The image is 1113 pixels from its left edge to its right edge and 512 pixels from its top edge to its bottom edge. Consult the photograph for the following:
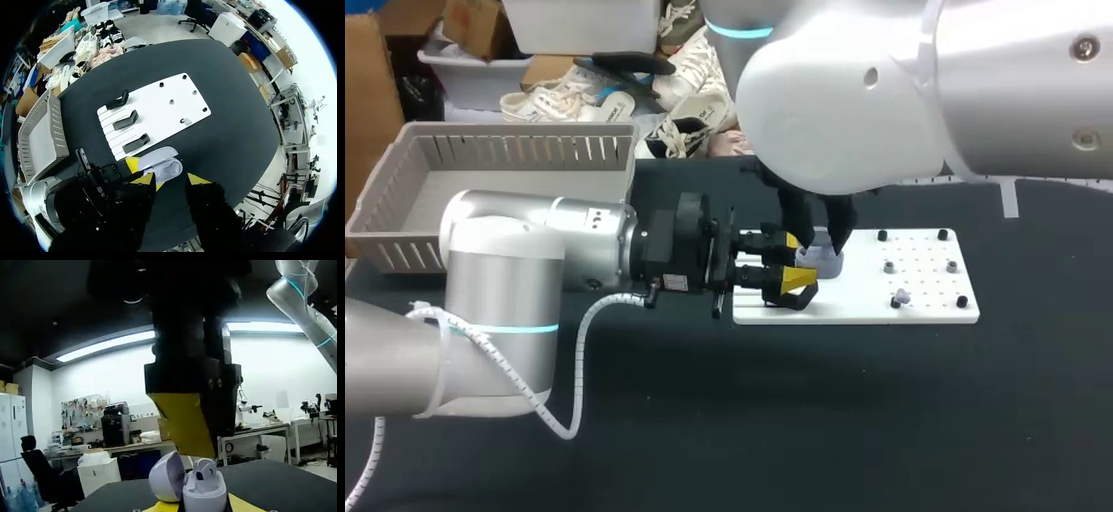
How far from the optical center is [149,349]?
349.7cm

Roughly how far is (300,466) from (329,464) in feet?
1.621

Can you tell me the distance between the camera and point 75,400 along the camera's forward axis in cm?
342.3

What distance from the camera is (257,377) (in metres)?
3.096

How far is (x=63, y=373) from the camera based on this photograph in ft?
11.978

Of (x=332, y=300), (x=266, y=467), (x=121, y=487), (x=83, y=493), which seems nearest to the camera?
(x=266, y=467)

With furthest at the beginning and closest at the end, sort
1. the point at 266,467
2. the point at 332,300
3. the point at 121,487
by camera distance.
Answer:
the point at 332,300
the point at 121,487
the point at 266,467

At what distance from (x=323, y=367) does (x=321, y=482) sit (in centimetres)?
399.5

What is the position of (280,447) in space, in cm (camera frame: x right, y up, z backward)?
(174.1, -92.9, -242.4)

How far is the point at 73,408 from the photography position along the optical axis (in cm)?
339.3

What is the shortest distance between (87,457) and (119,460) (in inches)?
26.95

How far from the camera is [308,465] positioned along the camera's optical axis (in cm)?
210.3

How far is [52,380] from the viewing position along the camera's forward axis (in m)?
3.660

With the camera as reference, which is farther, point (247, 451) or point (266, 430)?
point (247, 451)

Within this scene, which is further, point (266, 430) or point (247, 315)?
point (247, 315)

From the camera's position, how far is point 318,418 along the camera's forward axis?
2172 millimetres

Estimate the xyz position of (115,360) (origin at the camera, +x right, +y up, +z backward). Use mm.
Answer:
(-1046, 524, -3531)

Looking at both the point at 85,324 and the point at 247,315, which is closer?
the point at 247,315

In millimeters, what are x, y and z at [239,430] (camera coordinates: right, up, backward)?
(877, -548, -2140)

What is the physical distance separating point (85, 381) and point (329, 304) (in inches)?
206.80

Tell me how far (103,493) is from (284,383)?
3454mm

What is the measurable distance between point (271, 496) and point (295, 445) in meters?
2.820

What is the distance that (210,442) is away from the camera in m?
0.079
